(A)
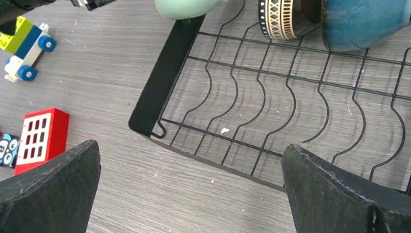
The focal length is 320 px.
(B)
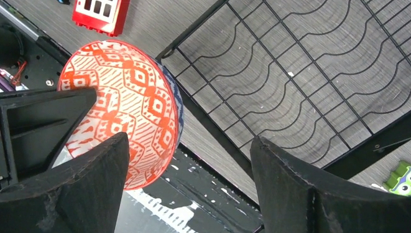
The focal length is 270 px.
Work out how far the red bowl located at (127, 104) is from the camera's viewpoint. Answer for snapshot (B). Approximately 0.242 m.
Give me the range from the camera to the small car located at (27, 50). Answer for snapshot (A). 0.545 m, roughly.
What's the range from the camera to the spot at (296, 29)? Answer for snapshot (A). It's about 0.336 m away.
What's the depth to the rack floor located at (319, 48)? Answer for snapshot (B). Depth: 0.361 m.
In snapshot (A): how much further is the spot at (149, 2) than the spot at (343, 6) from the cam 0.242 m behind.
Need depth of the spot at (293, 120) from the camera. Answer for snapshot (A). Approximately 0.361 m.
